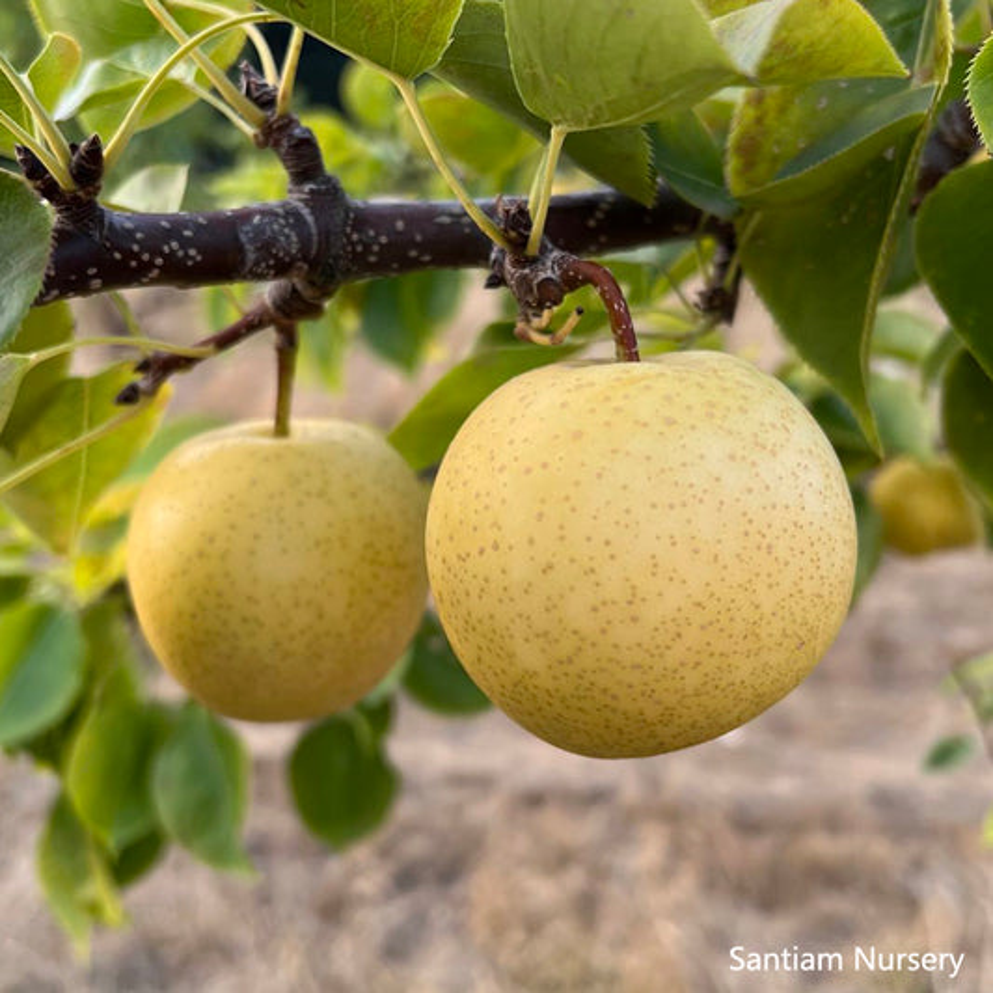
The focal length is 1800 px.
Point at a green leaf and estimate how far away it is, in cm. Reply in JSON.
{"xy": [831, 272], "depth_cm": 36.8}
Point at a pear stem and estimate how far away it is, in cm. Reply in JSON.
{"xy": [285, 377], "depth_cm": 40.6}
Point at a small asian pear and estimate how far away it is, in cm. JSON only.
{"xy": [639, 550], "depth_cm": 30.1}
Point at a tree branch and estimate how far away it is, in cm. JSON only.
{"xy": [328, 239], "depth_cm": 36.6}
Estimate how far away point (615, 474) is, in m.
0.303
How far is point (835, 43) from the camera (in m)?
0.285
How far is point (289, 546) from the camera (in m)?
0.384
